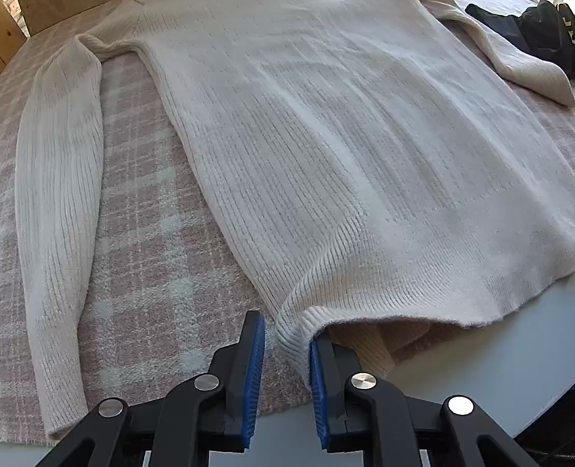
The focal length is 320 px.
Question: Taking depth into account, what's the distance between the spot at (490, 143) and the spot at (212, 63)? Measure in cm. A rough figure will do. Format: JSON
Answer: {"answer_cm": 23}

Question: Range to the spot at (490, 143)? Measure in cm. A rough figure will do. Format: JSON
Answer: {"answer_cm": 19}

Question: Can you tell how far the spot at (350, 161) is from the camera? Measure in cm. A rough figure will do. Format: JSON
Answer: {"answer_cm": 18}

